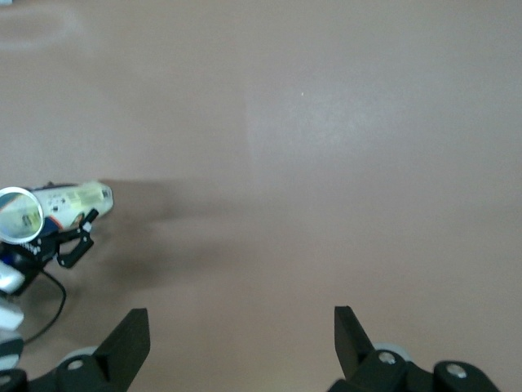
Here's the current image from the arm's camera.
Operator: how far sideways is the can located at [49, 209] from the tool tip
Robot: 284 millimeters to the left.
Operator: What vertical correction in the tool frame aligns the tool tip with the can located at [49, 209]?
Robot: 11 millimeters up.
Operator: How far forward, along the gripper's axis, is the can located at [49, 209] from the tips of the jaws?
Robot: ~278 millimeters.
